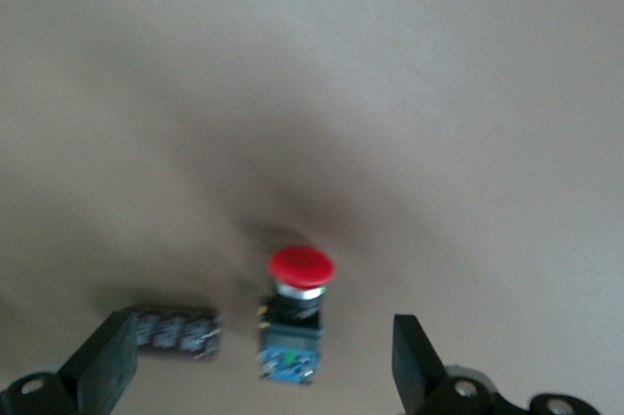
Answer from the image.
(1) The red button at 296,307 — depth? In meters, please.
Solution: 0.259 meters
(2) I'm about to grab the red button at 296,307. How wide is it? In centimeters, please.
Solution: 3.9 centimeters
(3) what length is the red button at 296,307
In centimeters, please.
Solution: 8.5 centimeters
